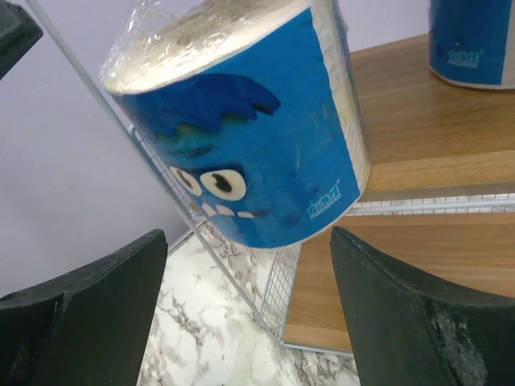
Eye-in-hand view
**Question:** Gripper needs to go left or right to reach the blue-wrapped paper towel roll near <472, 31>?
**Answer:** Right

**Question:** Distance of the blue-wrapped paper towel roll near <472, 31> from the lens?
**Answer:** Approx. 0.178 metres

